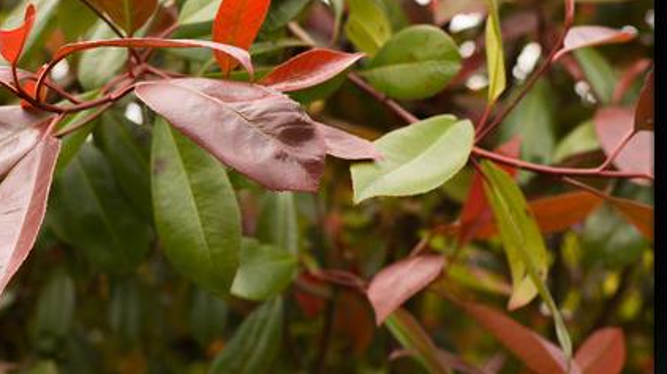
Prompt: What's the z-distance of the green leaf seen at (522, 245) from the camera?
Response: approximately 55.8 cm

